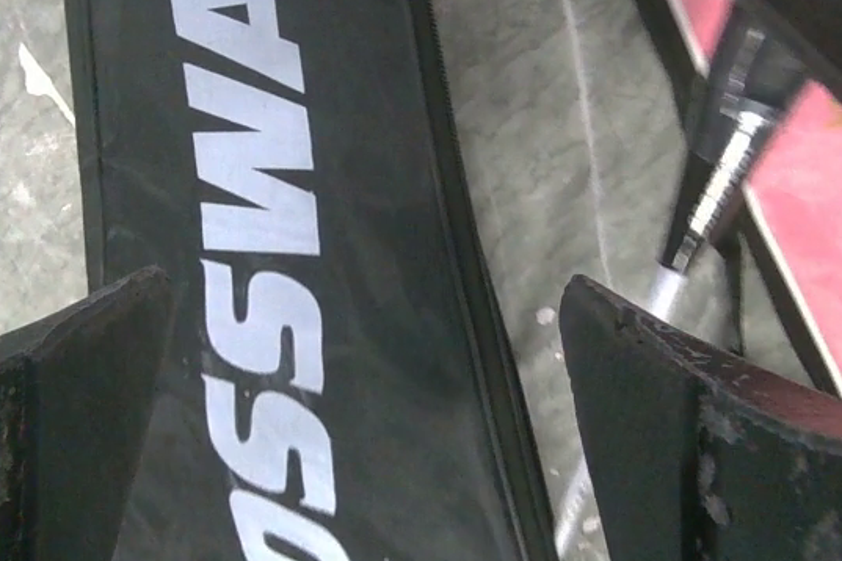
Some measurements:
gripper needs to line up with the black cover near column 341, row 375. which way should it move sideways, left or right?
left
Determine whether a 20 mm forward translation of the gripper moves the fingertips beyond the point level with the black cover near column 341, row 375. Write 1 for yes and 0 for no.
0
